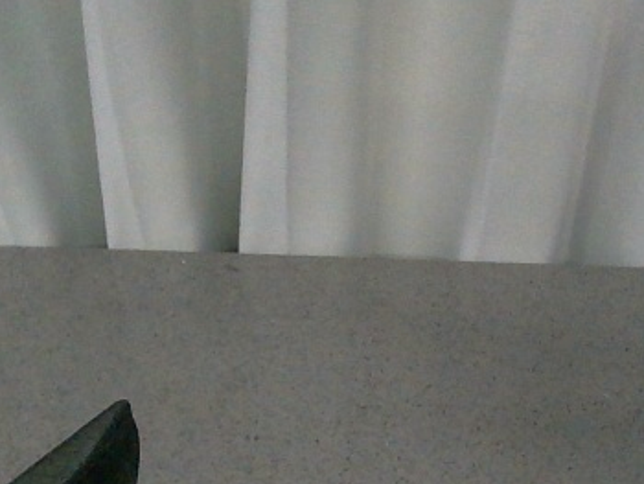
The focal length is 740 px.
Which is nearer in depth, pixel (470, 186) or pixel (100, 453)? pixel (100, 453)
Checking: how far is pixel (427, 87) from my camera right now? (in cm) about 59.7 cm
I want to know how far pixel (324, 308) is from the camera. (in cm) about 60.1 cm
How far is pixel (470, 186) away from pixel (431, 72)? (in cm) about 10.7 cm
How far does pixel (216, 214) lie from the point of view of this shot? (in cm) about 67.5 cm
From the camera, how far is pixel (352, 262)? (in cm) about 66.6 cm
How far away from the viewer does pixel (431, 72) sit? (in cm) about 59.1 cm
